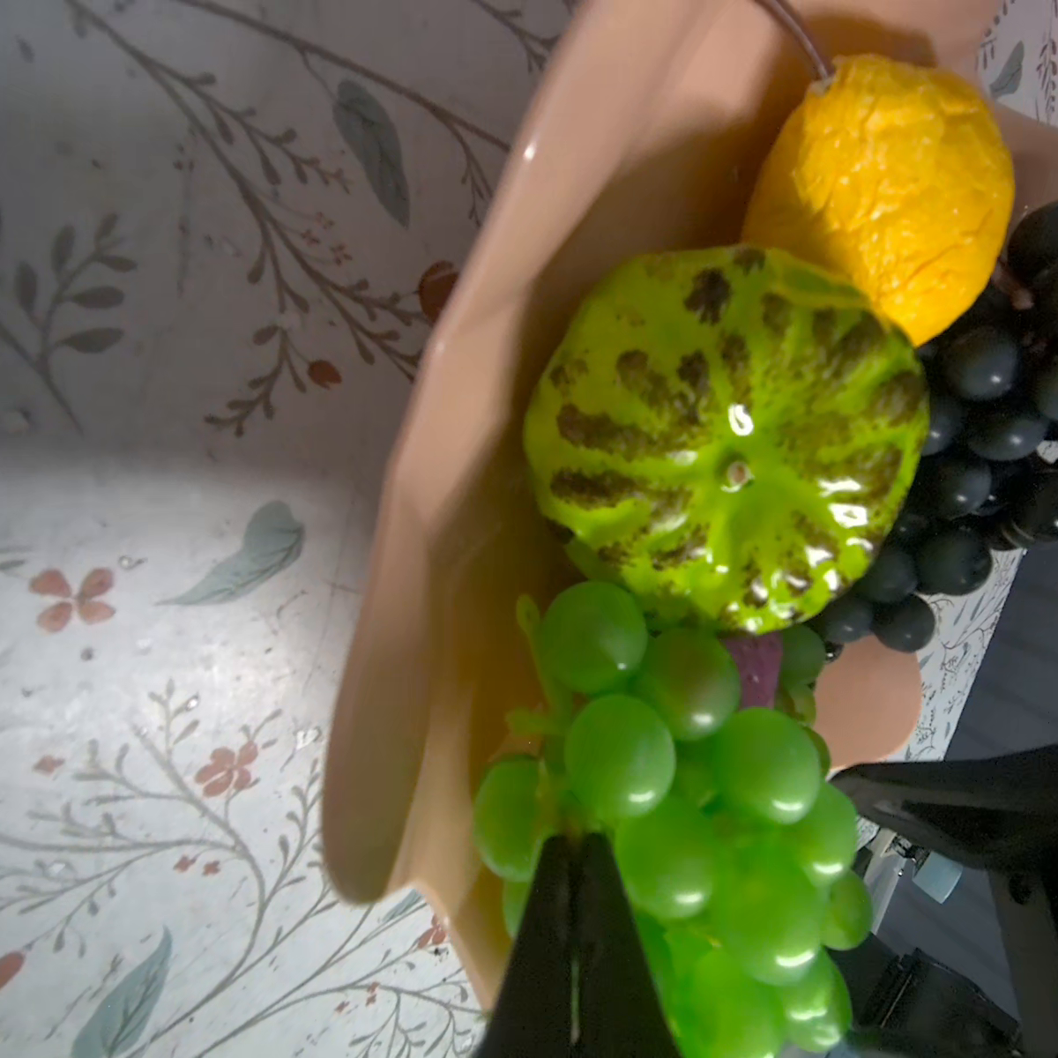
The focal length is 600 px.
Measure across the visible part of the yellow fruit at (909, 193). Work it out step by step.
True span ~ 5.3 cm
Opposite edges: (787, 121), (1000, 248)
Span in pixels = sqrt((1000 - 787)**2 + (248 - 121)**2) = 248 px
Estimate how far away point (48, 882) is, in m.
0.12
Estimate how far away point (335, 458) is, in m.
0.13
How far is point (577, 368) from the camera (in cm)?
10.1
